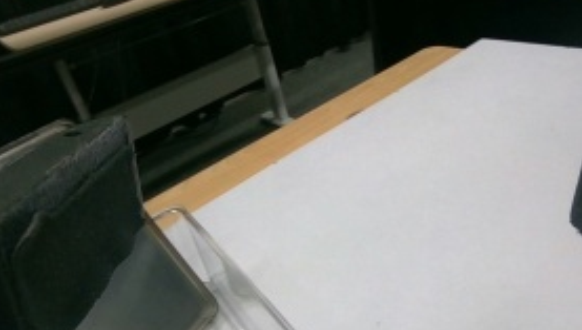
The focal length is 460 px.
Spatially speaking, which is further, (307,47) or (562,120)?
(307,47)

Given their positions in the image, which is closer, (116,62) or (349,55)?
(116,62)

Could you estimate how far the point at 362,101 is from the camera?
0.619 meters

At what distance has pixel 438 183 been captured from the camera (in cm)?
39.9

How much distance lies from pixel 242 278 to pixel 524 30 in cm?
131.5

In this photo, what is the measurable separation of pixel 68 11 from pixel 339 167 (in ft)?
3.929

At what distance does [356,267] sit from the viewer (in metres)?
0.337

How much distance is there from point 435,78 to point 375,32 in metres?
1.047

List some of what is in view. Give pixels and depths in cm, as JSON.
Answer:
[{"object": "smartphone", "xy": [146, 316], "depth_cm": 29.8}]

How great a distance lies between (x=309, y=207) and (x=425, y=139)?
0.147 m

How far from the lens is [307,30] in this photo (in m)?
2.544

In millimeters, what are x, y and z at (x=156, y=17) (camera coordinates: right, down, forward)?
(-321, -354, 1111)

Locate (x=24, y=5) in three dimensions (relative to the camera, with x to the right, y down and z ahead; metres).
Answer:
(-0.849, -0.512, 1.499)

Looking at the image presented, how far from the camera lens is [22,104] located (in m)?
1.645

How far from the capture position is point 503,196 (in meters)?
0.364

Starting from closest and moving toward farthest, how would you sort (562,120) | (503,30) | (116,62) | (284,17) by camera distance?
1. (562,120)
2. (503,30)
3. (116,62)
4. (284,17)

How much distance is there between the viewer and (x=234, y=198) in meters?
0.454

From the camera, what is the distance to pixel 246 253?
381mm
